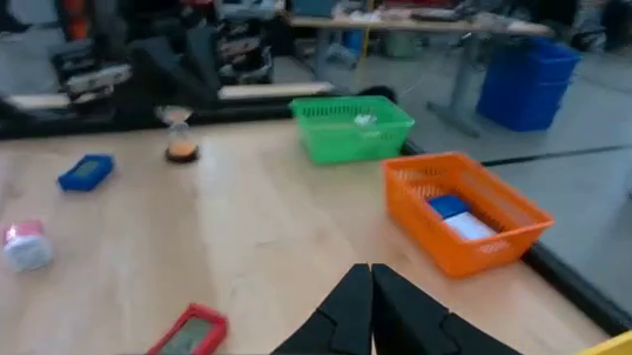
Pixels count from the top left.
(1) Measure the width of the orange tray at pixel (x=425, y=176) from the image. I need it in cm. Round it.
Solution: Approx. 15 cm.
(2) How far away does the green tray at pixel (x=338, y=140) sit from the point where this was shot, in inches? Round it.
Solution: Approx. 20 in.
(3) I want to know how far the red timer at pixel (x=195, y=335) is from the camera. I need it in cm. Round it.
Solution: Approx. 28 cm.
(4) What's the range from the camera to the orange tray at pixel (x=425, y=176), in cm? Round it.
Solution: Approx. 45 cm.
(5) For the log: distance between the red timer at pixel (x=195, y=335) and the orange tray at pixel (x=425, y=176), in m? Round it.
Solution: Approx. 0.30 m.
